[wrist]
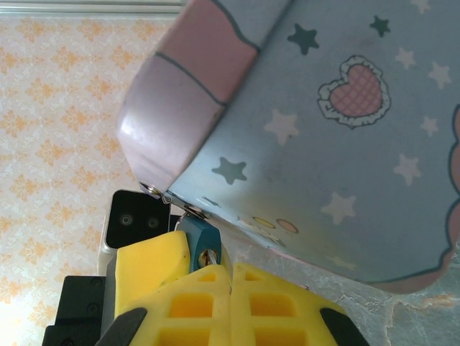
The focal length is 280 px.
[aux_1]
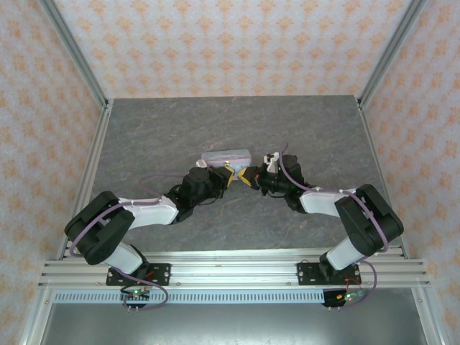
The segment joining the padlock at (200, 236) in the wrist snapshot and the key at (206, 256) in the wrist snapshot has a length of 8 millimetres.
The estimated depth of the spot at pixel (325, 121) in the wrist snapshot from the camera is 63 millimetres.
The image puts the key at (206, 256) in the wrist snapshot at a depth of 109 millimetres.
